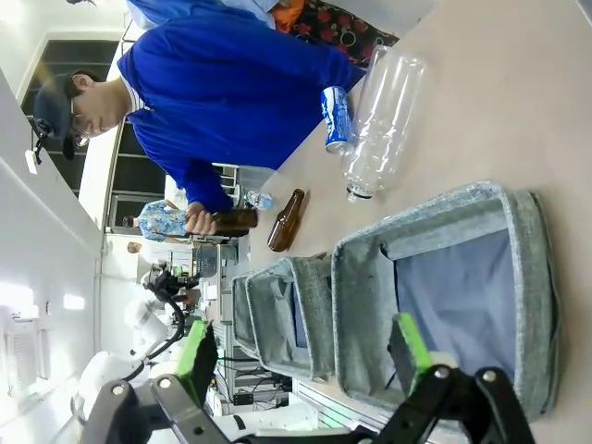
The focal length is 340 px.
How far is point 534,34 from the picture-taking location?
24.4cm

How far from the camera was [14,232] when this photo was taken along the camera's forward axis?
2149 mm

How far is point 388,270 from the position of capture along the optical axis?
1.530 ft

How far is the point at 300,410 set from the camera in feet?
3.22

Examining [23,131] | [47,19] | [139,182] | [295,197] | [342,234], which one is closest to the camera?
[342,234]

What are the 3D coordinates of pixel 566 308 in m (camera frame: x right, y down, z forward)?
(0.244, 0.072, 0.224)

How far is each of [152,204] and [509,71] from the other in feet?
13.63

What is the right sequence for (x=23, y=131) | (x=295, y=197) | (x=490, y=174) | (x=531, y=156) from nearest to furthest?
(x=531, y=156) → (x=490, y=174) → (x=295, y=197) → (x=23, y=131)

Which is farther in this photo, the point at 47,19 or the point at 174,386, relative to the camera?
the point at 47,19

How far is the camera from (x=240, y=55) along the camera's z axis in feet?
2.05

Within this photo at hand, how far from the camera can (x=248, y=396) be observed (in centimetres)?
222.4

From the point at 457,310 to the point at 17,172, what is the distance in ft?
10.26

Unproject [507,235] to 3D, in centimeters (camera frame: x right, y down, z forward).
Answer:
(21.3, 0.7, 29.0)

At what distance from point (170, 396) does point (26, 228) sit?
3.37 meters

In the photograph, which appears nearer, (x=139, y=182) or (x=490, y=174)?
(x=490, y=174)

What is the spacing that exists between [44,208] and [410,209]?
370.6cm

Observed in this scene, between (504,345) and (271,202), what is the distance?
2.725 ft

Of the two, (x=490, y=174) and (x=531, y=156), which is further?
(x=490, y=174)

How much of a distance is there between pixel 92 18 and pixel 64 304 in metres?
3.92

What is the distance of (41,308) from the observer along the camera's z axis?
262.8cm

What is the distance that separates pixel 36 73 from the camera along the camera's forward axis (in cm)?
342.0

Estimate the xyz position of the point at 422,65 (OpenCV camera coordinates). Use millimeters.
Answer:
(183, -236, 420)

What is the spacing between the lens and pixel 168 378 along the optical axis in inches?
4.09
